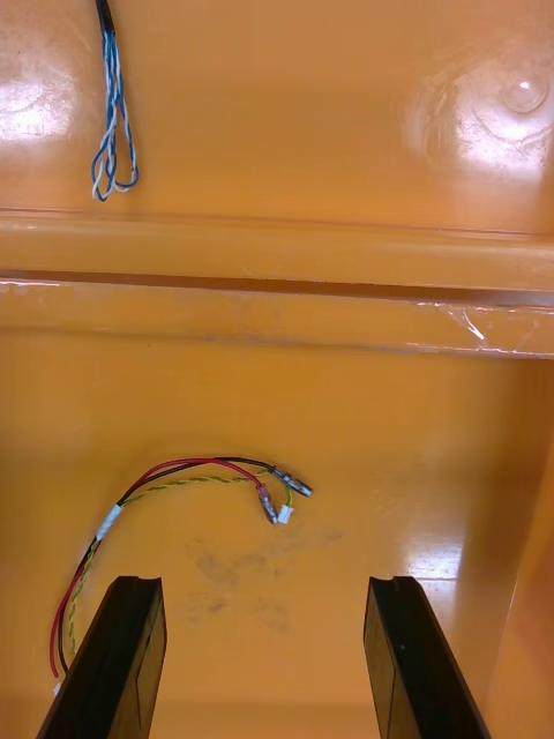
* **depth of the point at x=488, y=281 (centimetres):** 13.6
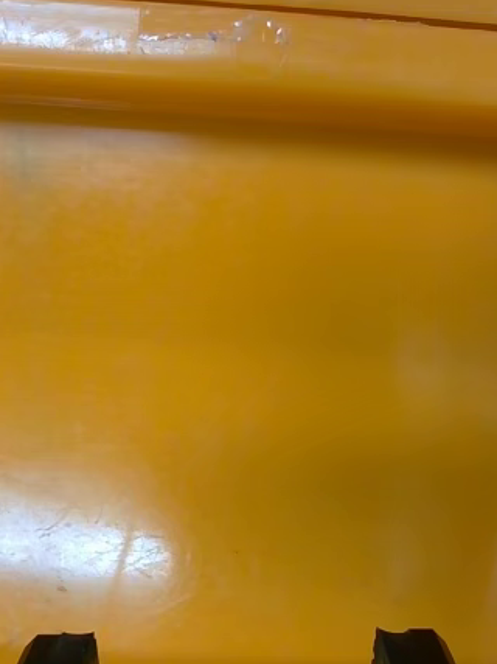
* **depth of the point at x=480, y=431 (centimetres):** 23.2
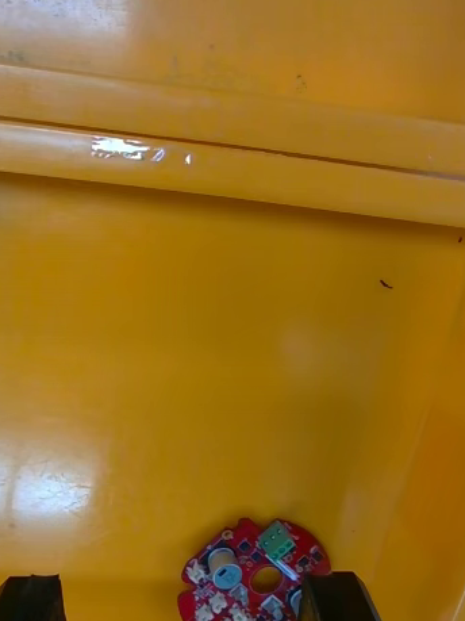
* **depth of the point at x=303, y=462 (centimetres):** 28.7
